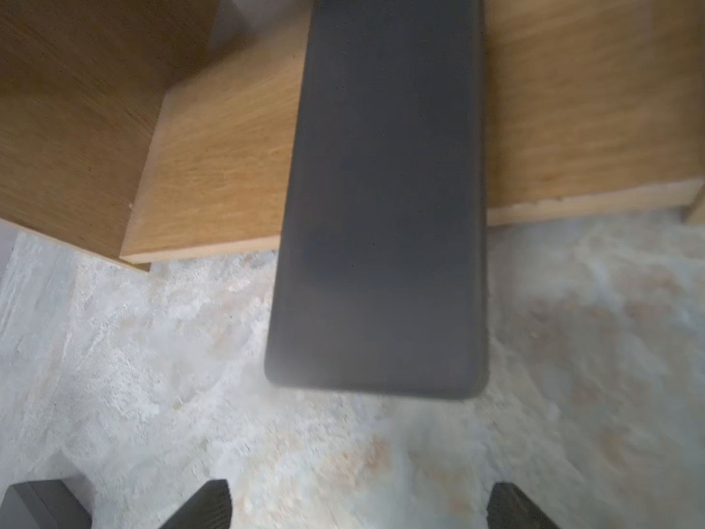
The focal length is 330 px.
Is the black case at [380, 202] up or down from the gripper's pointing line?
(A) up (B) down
A

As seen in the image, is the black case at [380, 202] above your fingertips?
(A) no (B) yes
B

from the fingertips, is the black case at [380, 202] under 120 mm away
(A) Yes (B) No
A

